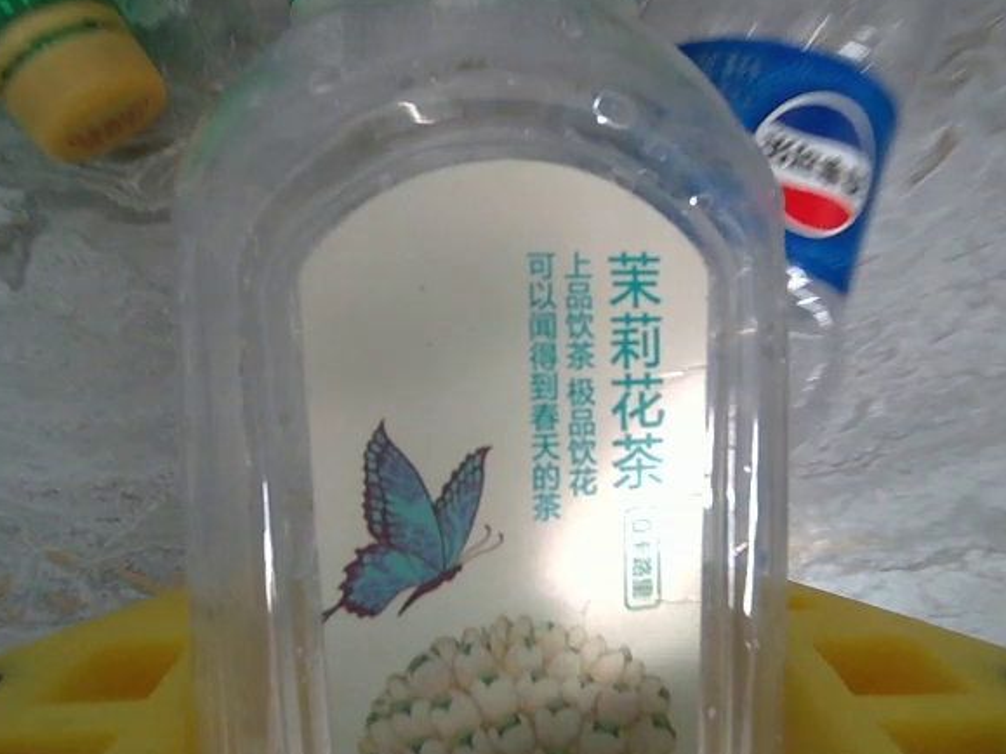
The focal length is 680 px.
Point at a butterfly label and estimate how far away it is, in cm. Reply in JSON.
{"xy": [504, 313], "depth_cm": 5.5}
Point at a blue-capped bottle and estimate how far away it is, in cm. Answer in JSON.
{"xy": [814, 26], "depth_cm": 19.9}
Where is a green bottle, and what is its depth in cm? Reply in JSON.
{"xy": [52, 46], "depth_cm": 13.1}
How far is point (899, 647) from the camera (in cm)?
6.9
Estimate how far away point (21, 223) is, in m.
0.157
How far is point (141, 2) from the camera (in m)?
0.166
